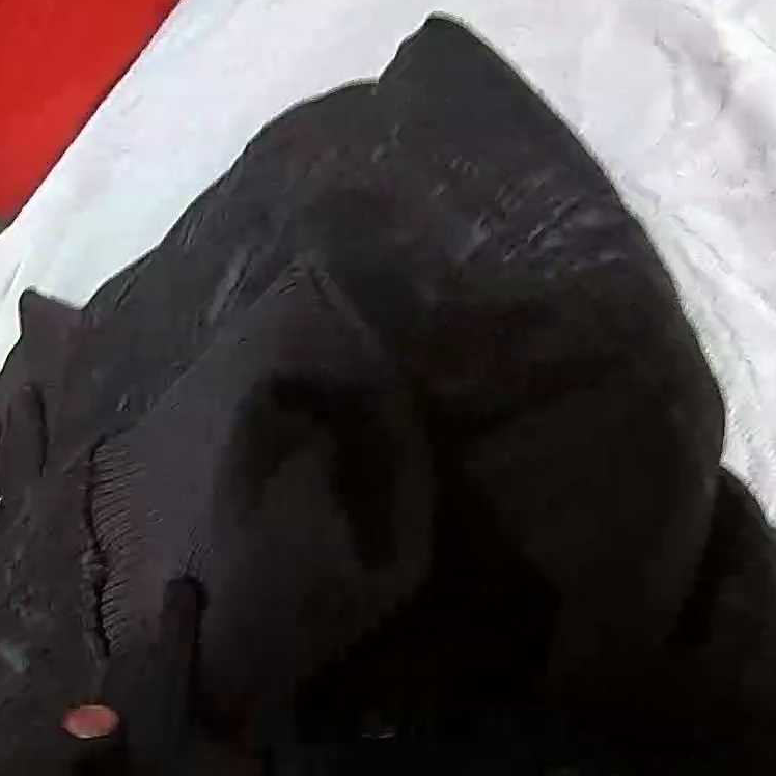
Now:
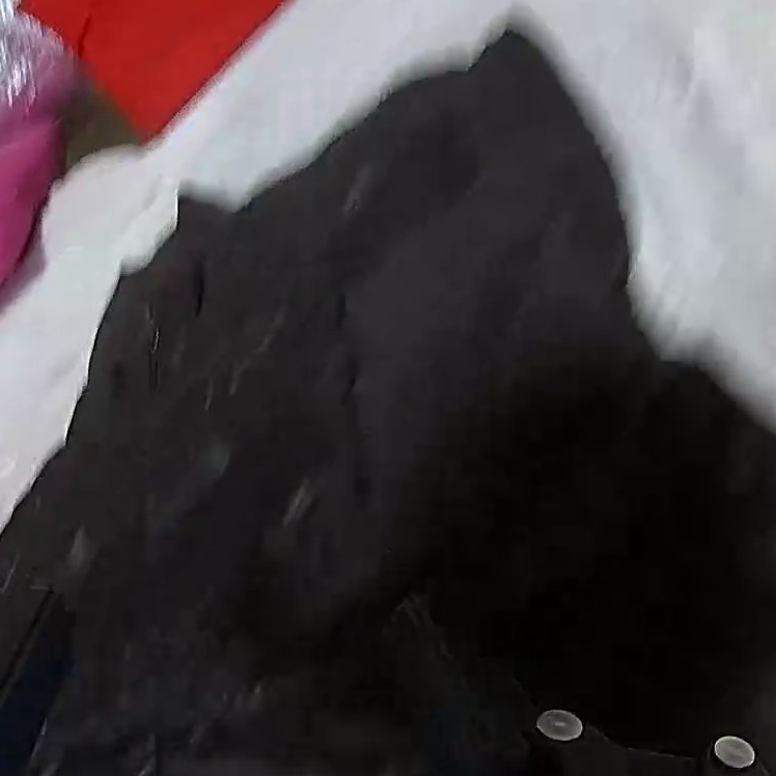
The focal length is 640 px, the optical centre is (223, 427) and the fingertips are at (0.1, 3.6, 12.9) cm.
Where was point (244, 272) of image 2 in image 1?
[93, 398]
